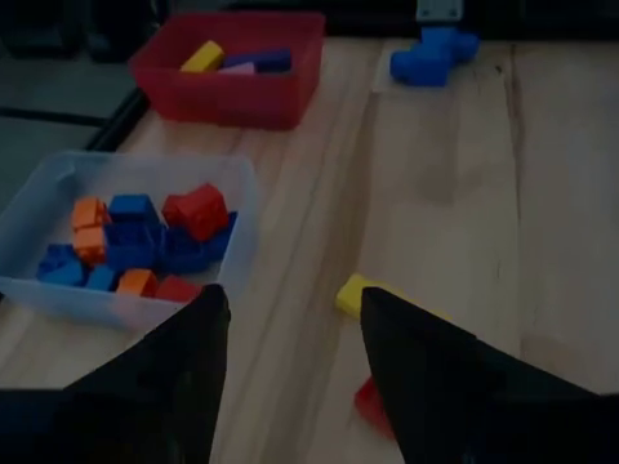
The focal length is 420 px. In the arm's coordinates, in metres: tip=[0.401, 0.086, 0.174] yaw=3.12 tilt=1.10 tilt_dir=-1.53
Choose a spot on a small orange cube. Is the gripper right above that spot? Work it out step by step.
Small orange cube: at (137, 282)
Going straight down, the gripper lands: below the picture
Offset right in the picture ≈ -0.118 m
Offset up in the picture ≈ 0.116 m
Picture right, in the arm's axes = (cos(yaw), sin(yaw)) = (cos(3.12), sin(3.12)) = (-1.000, 0.022)
Picture up, in the arm's axes = (-sin(yaw), cos(yaw)) = (-0.022, -1.000)
Move = offset right · picture right + offset up · picture up = -0.118 · (-1.000, 0.022) + 0.116 · (-0.022, -1.000) = (0.115, -0.119) m
Target = tip + move = (0.401, 0.086) + (0.115, -0.119) = (0.516, -0.033) m
Distance to move = √(0.115² + (-0.119)²) = 0.165 m
Lined up (within 0.02 m)? 0.165 ≥ 0.02, so no
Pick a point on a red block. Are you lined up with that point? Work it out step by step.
Red block: at (203, 212)
Going straight down, the gripper lands: below the picture
Offset right in the picture ≈ -0.068 m
Offset up in the picture ≈ 0.161 m
Picture right, in the arm's axes = (cos(yaw), sin(yaw)) = (cos(3.12), sin(3.12)) = (-1.000, 0.022)
Picture up, in the arm's axes = (-sin(yaw), cos(yaw)) = (-0.022, -1.000)
Move = offset right · picture right + offset up · picture up = -0.068 · (-1.000, 0.022) + 0.161 · (-0.022, -1.000) = (0.064, -0.162) m
Target = tip + move = (0.401, 0.086) + (0.064, -0.162) = (0.465, -0.076) m
Distance to move = √(0.064² + (-0.162)²) = 0.174 m
Lined up (within 0.02 m)? 0.174 ≥ 0.02, so no
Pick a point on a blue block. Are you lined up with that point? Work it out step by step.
Blue block: at (132, 206)
Going straight down, the gripper lands: below the picture
Offset right in the picture ≈ -0.136 m
Offset up in the picture ≈ 0.192 m
Picture right, in the arm's axes = (cos(yaw), sin(yaw)) = (cos(3.12), sin(3.12)) = (-1.000, 0.022)
Picture up, in the arm's axes = (-sin(yaw), cos(yaw)) = (-0.022, -1.000)
Move = offset right · picture right + offset up · picture up = -0.136 · (-1.000, 0.022) + 0.192 · (-0.022, -1.000) = (0.132, -0.195) m
Target = tip + move = (0.401, 0.086) + (0.132, -0.195) = (0.533, -0.109) m
Distance to move = √(0.132² + (-0.195)²) = 0.235 m
Lined up (within 0.02 m)? 0.235 ≥ 0.02, so no
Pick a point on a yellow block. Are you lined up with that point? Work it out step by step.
Yellow block: at (205, 59)
Going straight down, the gripper lands: below the picture
Offset right in the picture ≈ -0.090 m
Offset up in the picture ≈ 0.411 m
Picture right, in the arm's axes = (cos(yaw), sin(yaw)) = (cos(3.12), sin(3.12)) = (-1.000, 0.022)
Picture up, in the arm's axes = (-sin(yaw), cos(yaw)) = (-0.022, -1.000)
Move = offset right · picture right + offset up · picture up = -0.090 · (-1.000, 0.022) + 0.411 · (-0.022, -1.000) = (0.081, -0.413) m
Target = tip + move = (0.401, 0.086) + (0.081, -0.413) = (0.482, -0.327) m
Distance to move = √(0.081² + (-0.413)²) = 0.421 m
Lined up (within 0.02 m)? 0.421 ≥ 0.02, so no
